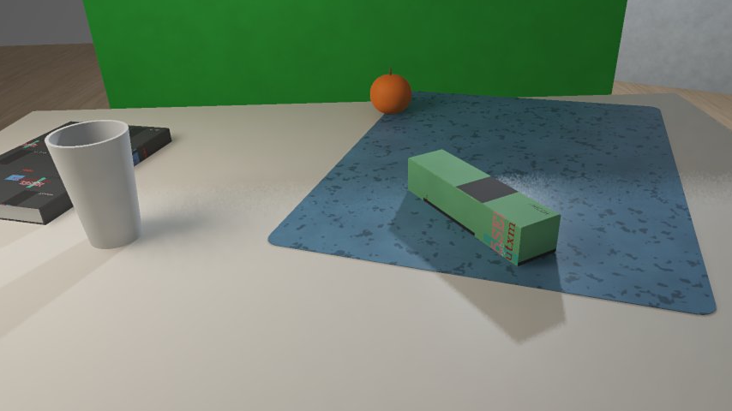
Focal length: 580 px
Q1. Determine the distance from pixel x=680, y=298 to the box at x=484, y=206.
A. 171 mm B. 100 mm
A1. A. 171 mm

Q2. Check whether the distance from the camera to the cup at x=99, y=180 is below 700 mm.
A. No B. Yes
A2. B. Yes

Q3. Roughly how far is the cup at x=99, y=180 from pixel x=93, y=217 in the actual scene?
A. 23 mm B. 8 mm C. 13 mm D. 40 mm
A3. D. 40 mm

